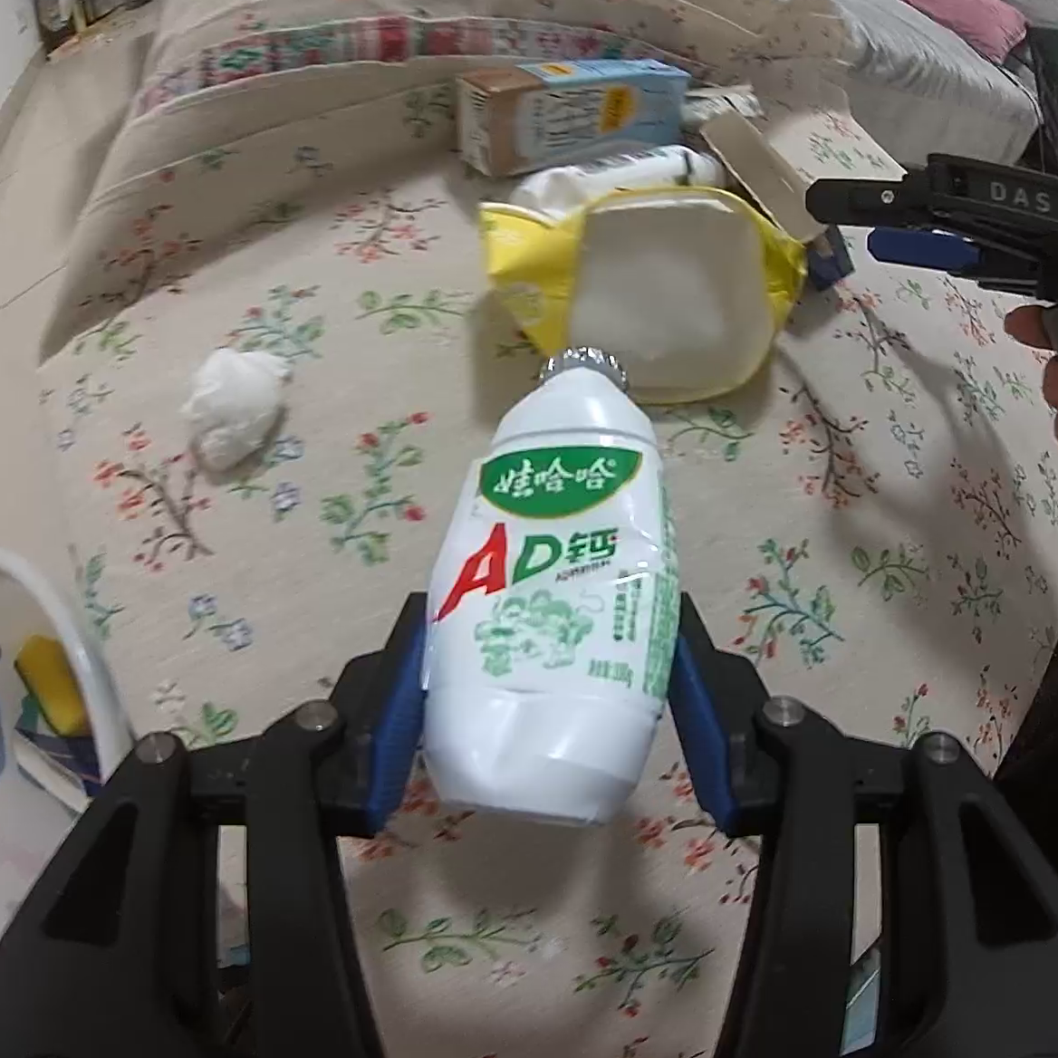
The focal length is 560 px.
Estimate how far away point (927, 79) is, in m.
0.456
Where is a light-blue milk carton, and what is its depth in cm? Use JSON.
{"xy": [572, 112], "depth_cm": 22.4}
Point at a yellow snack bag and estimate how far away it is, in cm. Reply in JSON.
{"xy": [662, 298], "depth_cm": 17.1}
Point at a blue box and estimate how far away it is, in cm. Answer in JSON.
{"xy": [761, 173], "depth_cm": 22.1}
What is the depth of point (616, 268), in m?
0.162
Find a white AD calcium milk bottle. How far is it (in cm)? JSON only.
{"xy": [562, 617], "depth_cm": 10.2}
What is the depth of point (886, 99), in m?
0.452
